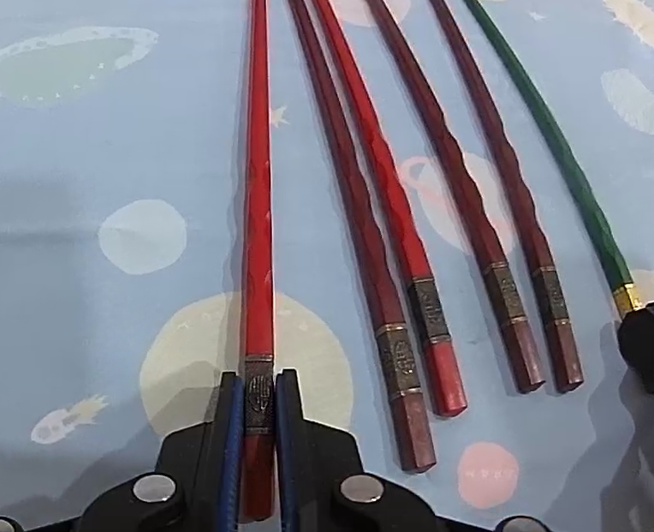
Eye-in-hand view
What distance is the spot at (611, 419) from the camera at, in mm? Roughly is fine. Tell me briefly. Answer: 150 millimeters.
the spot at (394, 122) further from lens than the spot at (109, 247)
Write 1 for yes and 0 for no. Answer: 1
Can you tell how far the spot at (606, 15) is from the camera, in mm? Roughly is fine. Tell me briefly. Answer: That's 269 millimeters.
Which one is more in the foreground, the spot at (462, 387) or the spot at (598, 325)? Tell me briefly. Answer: It's the spot at (462, 387).
